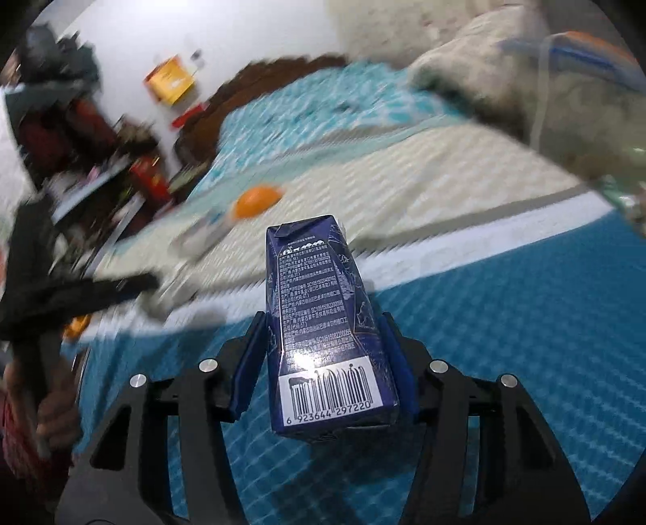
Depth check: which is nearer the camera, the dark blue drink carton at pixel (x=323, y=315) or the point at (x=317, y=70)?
That's the dark blue drink carton at pixel (x=323, y=315).
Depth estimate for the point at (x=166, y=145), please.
179.4 cm or so.
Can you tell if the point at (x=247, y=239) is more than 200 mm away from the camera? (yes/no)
yes
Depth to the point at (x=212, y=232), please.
It's roughly 34.3 cm from the lens.
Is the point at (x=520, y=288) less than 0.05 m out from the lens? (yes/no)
no
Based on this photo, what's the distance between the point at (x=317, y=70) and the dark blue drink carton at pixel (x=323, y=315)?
They're about 241.9 cm apart.
